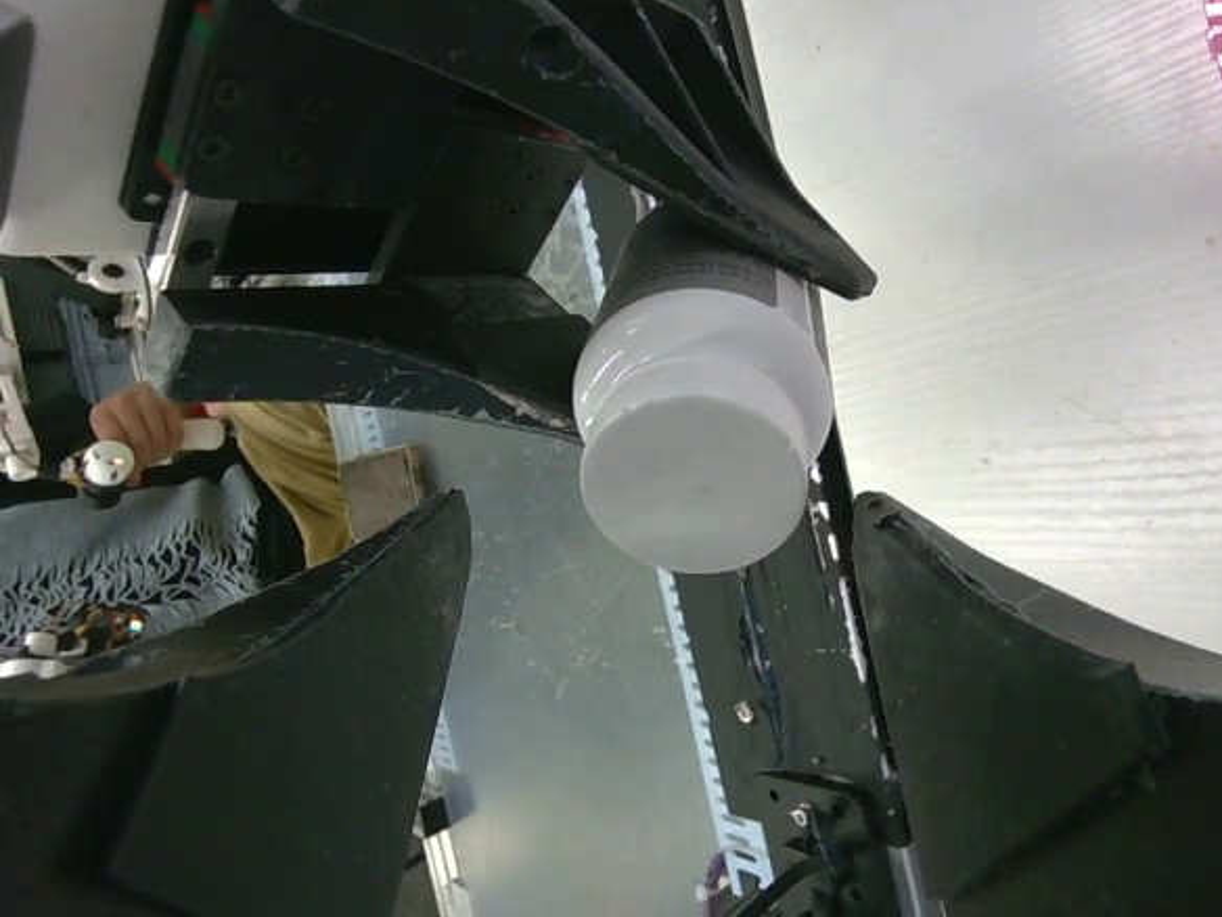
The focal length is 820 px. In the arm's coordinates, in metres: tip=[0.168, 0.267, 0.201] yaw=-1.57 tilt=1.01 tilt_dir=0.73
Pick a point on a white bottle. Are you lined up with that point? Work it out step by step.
White bottle: pixel (704, 384)
Going straight down, the gripper lands at: (659, 509)
Gap right in the image ≈ 0.017 m
Gap up in the image ≈ 0.026 m
Image right, in the arm's axes = (cos(yaw), sin(yaw)) = (cos(-1.57), sin(-1.57)) = (0.001, -1.000)
Image up, in the arm's axes = (-sin(yaw), cos(yaw)) = (1.000, 0.001)
Move = gap right * image right + gap up * image up = 0.017 * (0.001, -1.000) + 0.026 * (1.000, 0.001) = (0.026, -0.017) m
New position = tip + move = (0.168, 0.267) + (0.026, -0.017) = (0.194, 0.250) m
Length of the move = sqrt(0.026^2 + (-0.017)^2) = 0.031 m
Lined up (within 0.02 m)? 0.031 >= 0.02, so no
